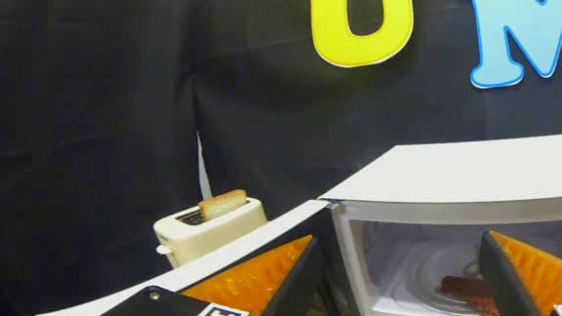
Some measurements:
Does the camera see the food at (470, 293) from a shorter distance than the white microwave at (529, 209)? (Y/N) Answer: N
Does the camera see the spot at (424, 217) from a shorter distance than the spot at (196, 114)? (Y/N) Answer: Y
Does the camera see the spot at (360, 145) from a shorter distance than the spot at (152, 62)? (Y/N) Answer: Y
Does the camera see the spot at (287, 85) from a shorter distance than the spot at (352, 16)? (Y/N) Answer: N
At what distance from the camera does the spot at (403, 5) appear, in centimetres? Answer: approx. 59.2 centimeters
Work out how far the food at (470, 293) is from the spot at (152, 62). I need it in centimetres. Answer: approx. 101.5 centimeters
